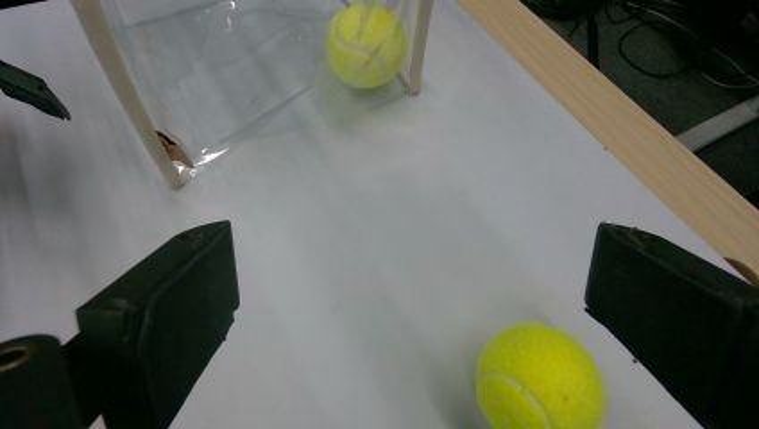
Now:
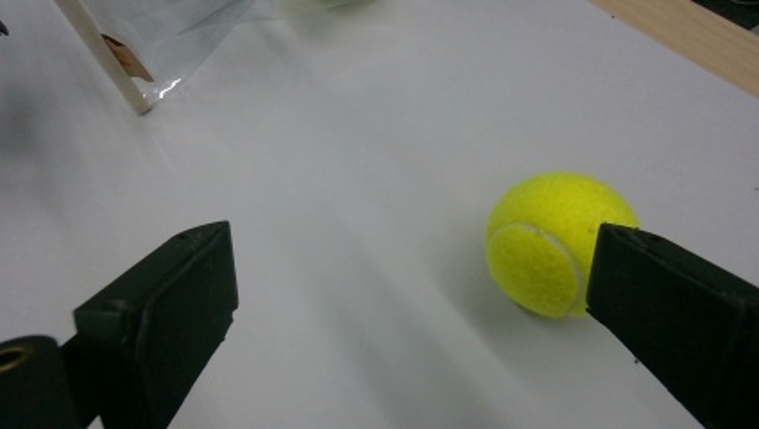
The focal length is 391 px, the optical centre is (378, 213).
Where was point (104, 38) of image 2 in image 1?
[158, 134]
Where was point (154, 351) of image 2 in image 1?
on the gripper
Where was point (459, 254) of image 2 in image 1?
[451, 370]
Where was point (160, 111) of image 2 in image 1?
[192, 187]
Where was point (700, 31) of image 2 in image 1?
[677, 168]
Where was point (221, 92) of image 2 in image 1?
[251, 175]
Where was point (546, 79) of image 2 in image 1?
[543, 205]
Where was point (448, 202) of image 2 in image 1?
[446, 318]
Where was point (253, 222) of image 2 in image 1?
[272, 315]
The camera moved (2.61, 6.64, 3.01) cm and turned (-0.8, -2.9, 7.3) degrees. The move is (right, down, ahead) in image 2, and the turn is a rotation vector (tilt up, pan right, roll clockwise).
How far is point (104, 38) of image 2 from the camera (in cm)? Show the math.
Same point in image 1: (158, 134)
Lens distortion: small
With the camera's turn undone = (158, 134) rotated by (0.8, 2.9, -7.3) degrees = (175, 157)
Disparity in y = 157 - 38 = 119 px
Pixels from centre = 157 - 213 = -56 px
Depth = (focal length * move down - pixels from centre * move ahead) / disparity = (391 * 6.64 - (-56) * 3.01) / 119 = (2596.24 - (-168.56)) / 119 = 2764.8 / 119 = 23.2 cm
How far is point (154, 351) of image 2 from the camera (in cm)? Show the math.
Same point in image 1: it moves with the camera, so can't triangulate
Depth by eye ~ 6.1 cm
